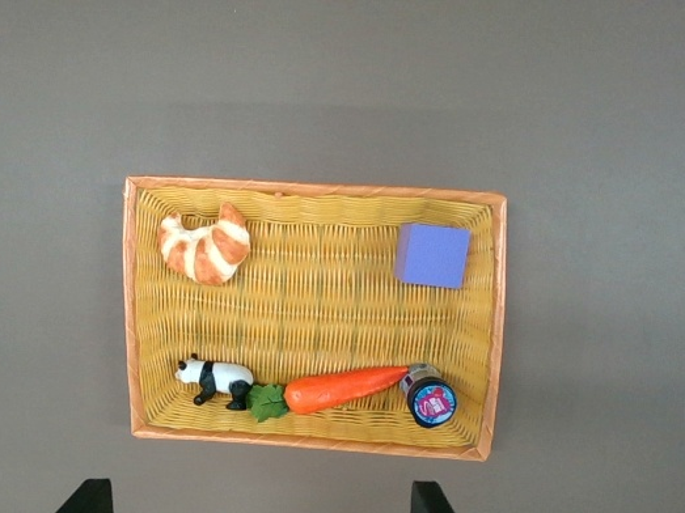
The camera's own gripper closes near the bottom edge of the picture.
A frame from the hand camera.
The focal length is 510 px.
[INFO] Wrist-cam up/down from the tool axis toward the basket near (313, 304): up
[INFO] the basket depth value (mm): 589
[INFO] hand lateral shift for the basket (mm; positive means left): -33
